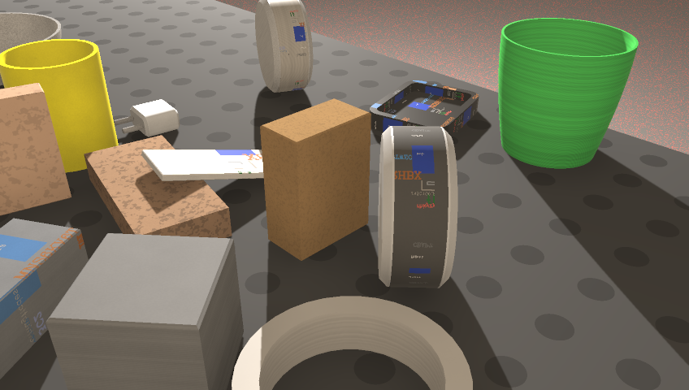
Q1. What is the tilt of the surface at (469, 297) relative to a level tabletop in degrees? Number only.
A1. 0

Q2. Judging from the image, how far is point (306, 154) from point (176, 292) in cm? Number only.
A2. 11.2

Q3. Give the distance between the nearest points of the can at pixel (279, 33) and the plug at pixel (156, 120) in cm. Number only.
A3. 9.1

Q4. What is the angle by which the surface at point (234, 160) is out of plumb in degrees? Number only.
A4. 75

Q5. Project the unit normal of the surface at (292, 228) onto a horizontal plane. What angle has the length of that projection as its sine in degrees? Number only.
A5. 90

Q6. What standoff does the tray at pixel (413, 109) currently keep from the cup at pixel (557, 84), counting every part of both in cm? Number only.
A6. 3.2

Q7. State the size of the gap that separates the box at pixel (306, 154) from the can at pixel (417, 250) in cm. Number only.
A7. 0.9

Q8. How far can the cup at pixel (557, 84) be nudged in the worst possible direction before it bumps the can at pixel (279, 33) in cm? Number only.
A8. 16.4

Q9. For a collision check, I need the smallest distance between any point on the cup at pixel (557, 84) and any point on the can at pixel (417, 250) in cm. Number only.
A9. 11.2

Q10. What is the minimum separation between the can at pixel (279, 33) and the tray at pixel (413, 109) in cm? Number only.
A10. 6.9

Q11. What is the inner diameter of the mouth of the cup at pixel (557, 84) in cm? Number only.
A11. 8.9

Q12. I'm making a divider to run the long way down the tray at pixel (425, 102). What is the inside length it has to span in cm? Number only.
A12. 7.5

